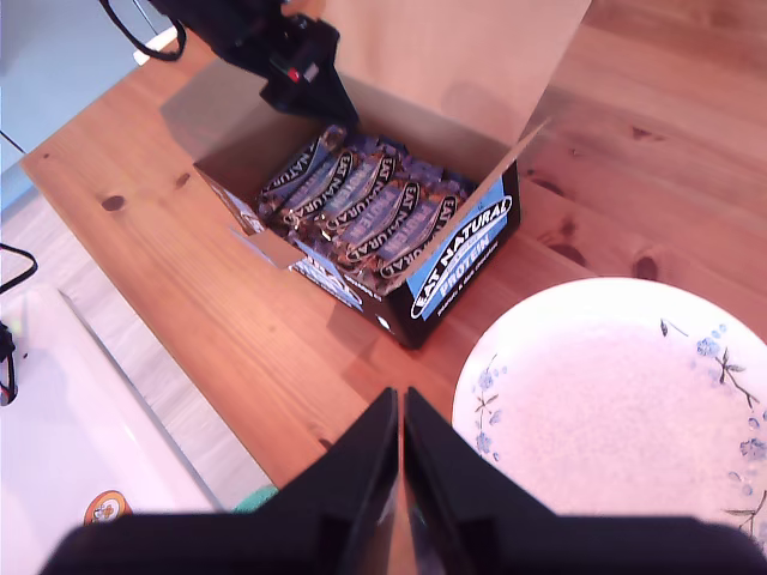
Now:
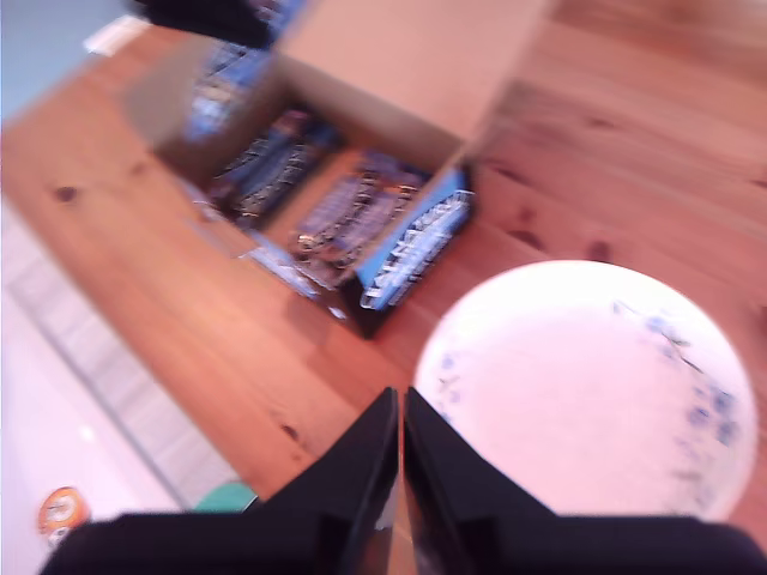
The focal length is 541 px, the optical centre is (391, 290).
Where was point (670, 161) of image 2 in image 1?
[722, 176]
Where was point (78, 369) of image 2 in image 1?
[124, 374]
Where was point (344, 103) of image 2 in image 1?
[386, 116]
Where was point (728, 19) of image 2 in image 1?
out of view
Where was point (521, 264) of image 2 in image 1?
[564, 280]
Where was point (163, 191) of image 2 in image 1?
[207, 200]
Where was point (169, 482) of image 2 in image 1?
[209, 489]
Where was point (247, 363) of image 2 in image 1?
[286, 373]
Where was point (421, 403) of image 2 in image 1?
on the gripper
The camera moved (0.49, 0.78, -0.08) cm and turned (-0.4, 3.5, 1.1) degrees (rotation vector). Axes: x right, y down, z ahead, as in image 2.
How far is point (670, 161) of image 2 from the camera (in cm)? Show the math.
Match in image 1: (722, 176)
Lens distortion: small
Without the rotation = (722, 176) rotated by (0.4, -3.5, -1.1) degrees = (676, 170)
Disparity in y = 170 - 161 = 9 px, too small to triangulate
Depth ≈ 44.5 cm
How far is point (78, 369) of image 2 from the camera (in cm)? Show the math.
Match in image 1: (124, 374)
Lens distortion: small
Without the rotation = (124, 374) rotated by (0.4, -3.5, -1.1) degrees = (84, 378)
Disparity in y = 378 - 369 = 9 px, too small to triangulate
Depth ≈ 45.9 cm
